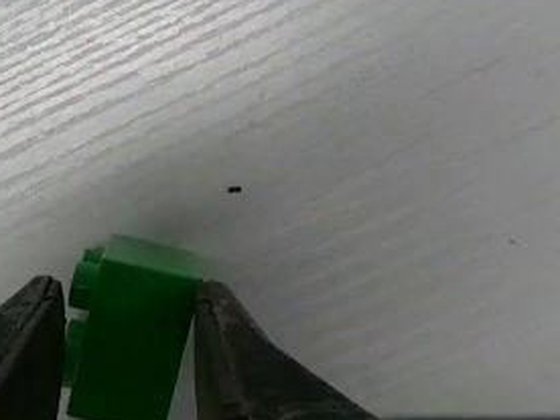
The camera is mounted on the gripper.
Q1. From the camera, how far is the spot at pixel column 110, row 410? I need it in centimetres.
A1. 14.6 centimetres

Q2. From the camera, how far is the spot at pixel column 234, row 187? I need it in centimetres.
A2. 17.7 centimetres

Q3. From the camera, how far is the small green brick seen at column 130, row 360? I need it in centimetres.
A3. 14.5 centimetres

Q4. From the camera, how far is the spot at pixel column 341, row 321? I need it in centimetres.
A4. 18.3 centimetres

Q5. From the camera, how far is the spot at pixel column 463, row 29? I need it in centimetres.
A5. 18.0 centimetres

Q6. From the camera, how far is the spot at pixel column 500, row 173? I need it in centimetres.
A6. 18.5 centimetres

